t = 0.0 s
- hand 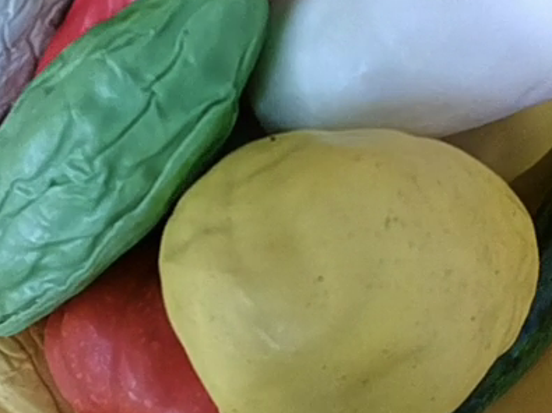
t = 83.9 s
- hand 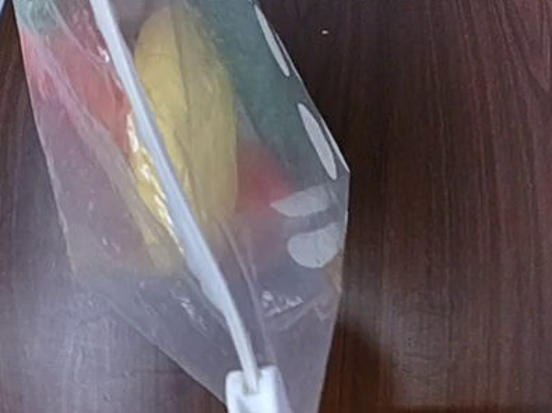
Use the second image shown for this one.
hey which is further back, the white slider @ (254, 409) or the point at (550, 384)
the point at (550, 384)

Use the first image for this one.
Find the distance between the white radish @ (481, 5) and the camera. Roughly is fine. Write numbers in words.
eight centimetres

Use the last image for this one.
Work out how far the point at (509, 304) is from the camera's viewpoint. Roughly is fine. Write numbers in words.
thirty centimetres

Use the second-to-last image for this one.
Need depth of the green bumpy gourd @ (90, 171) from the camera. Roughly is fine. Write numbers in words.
eight centimetres

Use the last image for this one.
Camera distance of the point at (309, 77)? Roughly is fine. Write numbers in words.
thirty-three centimetres

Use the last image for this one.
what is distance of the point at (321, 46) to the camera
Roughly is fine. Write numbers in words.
thirty-four centimetres

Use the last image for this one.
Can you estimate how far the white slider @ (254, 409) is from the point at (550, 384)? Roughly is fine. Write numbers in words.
thirty centimetres

